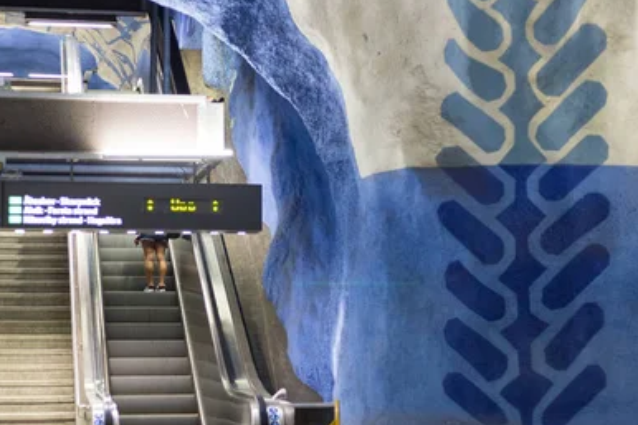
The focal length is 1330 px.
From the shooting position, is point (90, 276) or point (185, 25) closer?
point (90, 276)

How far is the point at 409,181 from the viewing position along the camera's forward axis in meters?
8.69

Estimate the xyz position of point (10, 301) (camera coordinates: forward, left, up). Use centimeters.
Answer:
(1557, 364, -105)

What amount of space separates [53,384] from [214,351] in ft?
6.04

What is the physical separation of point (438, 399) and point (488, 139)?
168 cm

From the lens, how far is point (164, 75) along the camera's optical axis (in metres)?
15.2

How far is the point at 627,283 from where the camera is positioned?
27.7ft

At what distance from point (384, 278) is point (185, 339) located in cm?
597

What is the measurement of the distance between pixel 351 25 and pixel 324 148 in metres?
1.38

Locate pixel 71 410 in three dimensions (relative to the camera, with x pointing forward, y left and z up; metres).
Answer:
(13.55, 2.53, -2.03)

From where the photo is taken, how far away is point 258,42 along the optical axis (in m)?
10.6

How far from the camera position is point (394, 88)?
8784mm

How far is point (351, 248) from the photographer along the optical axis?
9431mm

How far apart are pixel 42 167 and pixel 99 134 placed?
149 inches

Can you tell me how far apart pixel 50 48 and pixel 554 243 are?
20850mm

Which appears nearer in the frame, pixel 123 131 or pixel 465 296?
pixel 465 296

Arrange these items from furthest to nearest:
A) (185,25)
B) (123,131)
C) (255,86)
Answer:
1. (185,25)
2. (255,86)
3. (123,131)

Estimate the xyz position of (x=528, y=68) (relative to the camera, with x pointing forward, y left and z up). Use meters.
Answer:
(8.52, -1.32, 0.91)

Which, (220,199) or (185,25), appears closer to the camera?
(220,199)

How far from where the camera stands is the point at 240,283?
15532 mm

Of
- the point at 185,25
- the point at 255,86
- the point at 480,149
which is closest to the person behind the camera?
the point at 480,149

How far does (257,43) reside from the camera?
420 inches

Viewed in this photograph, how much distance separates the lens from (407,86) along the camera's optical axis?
8686 mm
